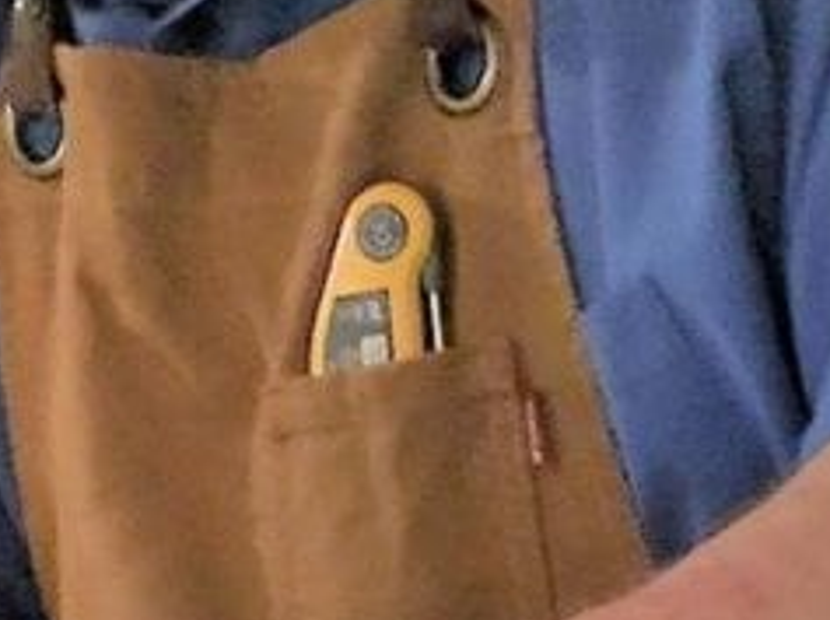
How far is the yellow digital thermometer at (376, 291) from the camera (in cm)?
76.4
